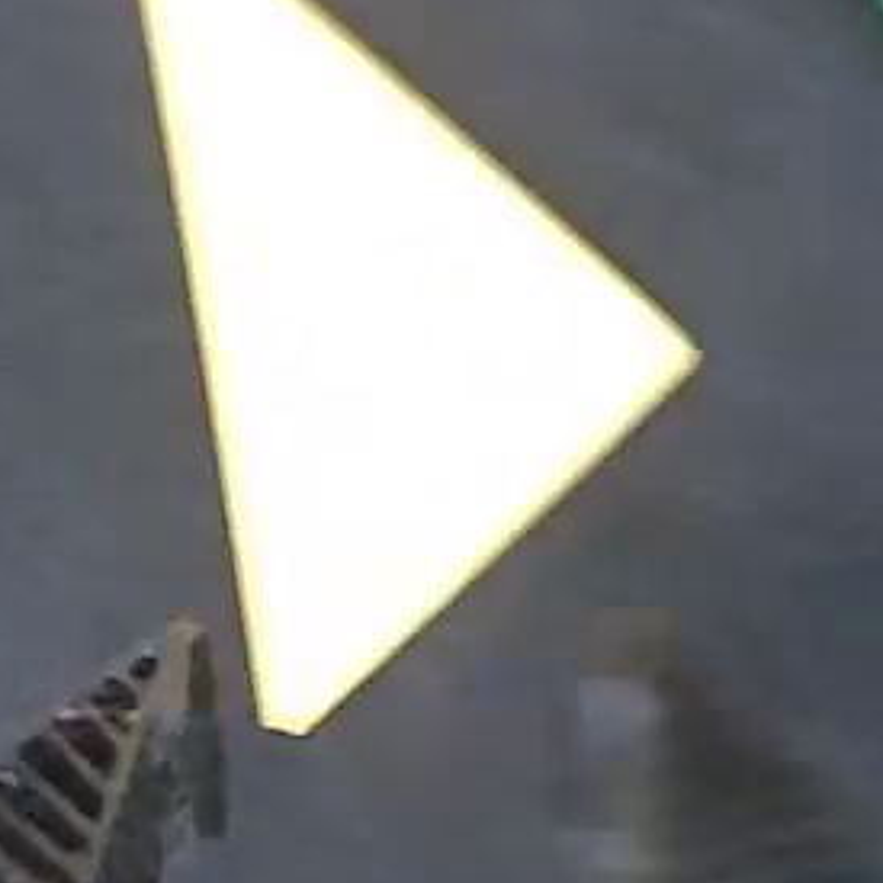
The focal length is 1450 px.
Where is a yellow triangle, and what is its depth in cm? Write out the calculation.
Pixel: (374, 341)
Edge pixels: (197, 322), (599, 254)
Size in the image = √((599 - 197)² + (322 - 254)²) = 408 px
Actual size ≈ 4.7 cm
Depth = focal length × actual size / size in the image = 1450 × 4.7 / 408 = 16.7 cm
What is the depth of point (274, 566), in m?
0.18
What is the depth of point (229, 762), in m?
0.20
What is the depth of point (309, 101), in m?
0.16
